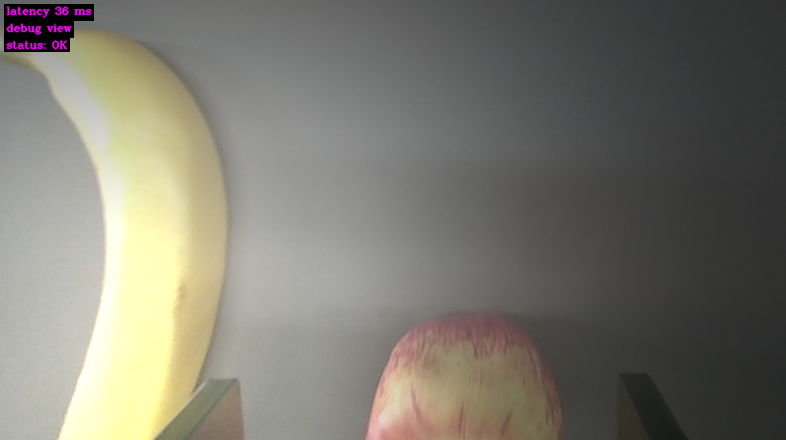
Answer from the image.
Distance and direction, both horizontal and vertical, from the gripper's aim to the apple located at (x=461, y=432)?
right: 6 millimeters, down: 27 millimeters
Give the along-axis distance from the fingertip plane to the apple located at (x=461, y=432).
29 millimeters
